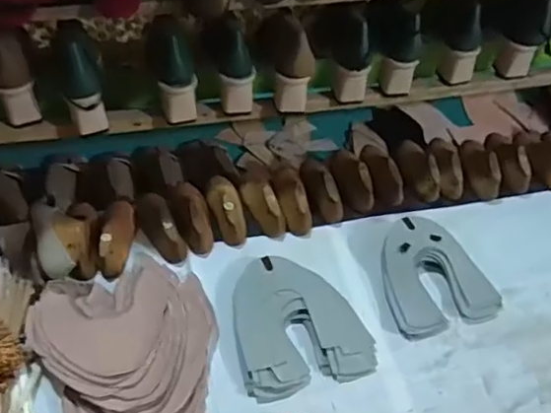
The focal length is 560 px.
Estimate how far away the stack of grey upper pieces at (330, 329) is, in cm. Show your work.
Endpoints: (276, 255), (276, 400)
Actual span ≈ 20.0 cm
Span in pixels = 400 - 255 = 145 px
Depth = focal length · actual span / span in pixels = 560 · 20.0 / 145 = 77.2 cm
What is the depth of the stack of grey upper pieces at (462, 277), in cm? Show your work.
Endpoints: (421, 216), (421, 338)
Actual span ≈ 18.1 cm
Span in pixels = 338 - 216 = 122 px
Depth = focal length · actual span / span in pixels = 560 · 18.1 / 122 = 83.1 cm
